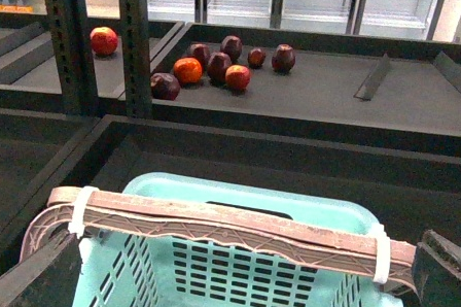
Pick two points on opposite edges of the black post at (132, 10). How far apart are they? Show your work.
True span: about 4.8 cm
Edge pixels: (121, 11), (146, 10)
Span in the image = sqrt((146 - 121)^2 + (11 - 10)^2) = 25 px
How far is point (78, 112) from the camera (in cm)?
92.6
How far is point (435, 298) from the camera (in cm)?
9.1
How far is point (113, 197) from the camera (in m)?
0.288
